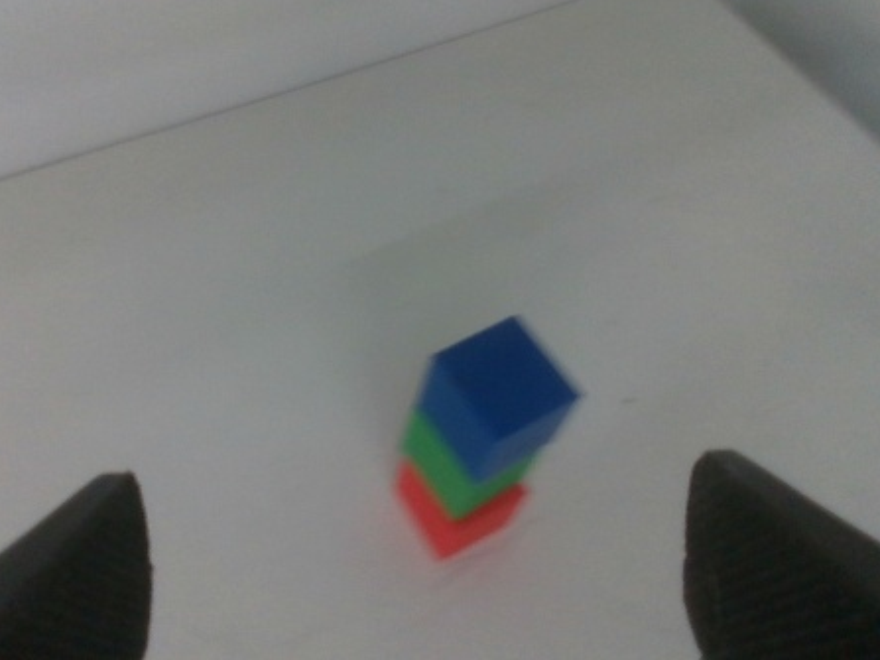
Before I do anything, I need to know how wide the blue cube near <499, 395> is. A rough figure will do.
63 millimetres
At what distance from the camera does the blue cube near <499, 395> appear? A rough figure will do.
400 millimetres
